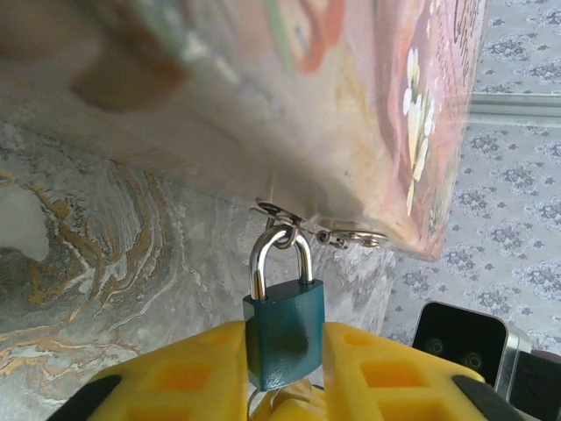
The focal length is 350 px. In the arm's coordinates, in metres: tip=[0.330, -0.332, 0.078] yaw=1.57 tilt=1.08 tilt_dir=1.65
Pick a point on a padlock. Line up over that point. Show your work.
Padlock: pixel (279, 316)
Going straight down, the gripper lands at: (289, 340)
Offset right in the picture ≈ -0.002 m
Offset up in the picture ≈ 0.009 m
Picture right, in the arm's axes = (cos(yaw), sin(yaw)) = (cos(1.57), sin(1.57)) = (0.001, 1.000)
Picture up, in the arm's axes = (-sin(yaw), cos(yaw)) = (-1.000, 0.001)
Move = offset right × picture right + offset up × picture up = -0.002 × (0.001, 1.000) + 0.009 × (-1.000, 0.001) = (-0.009, -0.002) m
Target = tip + move = (0.330, -0.332) + (-0.009, -0.002) = (0.321, -0.334) m
Distance to move = √((-0.009)² + (-0.002)²) = 0.009 m
Lined up before moving (within 0.02 m)? 0.009 < 0.02, so yes
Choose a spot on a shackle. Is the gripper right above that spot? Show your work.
Shackle: pixel (279, 259)
Going straight down, the gripper lands at: (289, 340)
Offset right in the picture ≈ 0.098 m, ignoring height (the point only appears left of the landing spot because of the viewpoint)
Offset up in the picture ≈ -0.040 m, ignoring height (the point only appears above the landing spot because of the viewpoint)
Picture right, in the arm's axes = (cos(yaw), sin(yaw)) = (cos(1.57), sin(1.57)) = (0.001, 1.000)
Picture up, in the arm's axes = (-sin(yaw), cos(yaw)) = (-1.000, 0.001)
Move = offset right × picture right + offset up × picture up = 0.098 × (0.001, 1.000) + (-0.040) × (-1.000, 0.001) = (0.040, 0.098) m
Target = tip + move = (0.330, -0.332) + (0.040, 0.098) = (0.370, -0.234) m
Distance to move = √(0.040² + 0.098²) = 0.106 m
Lined up (within 0.02 m)? 0.106 ≥ 0.02, so no
